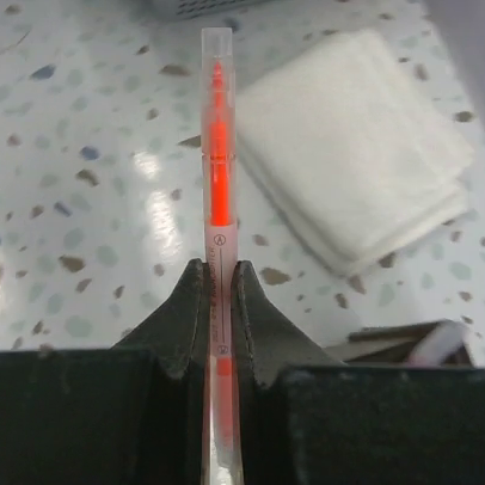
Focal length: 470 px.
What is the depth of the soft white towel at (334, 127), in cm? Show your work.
Real size ≈ 18.7 cm
Opposite edges: (287, 66), (420, 236)
Size in the image = √((420 − 287)² + (236 − 66)²) = 216 px
Depth = focal length × real size / size in the image = 470 × 18.7 / 216 = 40.7 cm
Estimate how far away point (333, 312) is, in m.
0.389
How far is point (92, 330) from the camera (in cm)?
35.8
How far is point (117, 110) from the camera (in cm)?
41.6
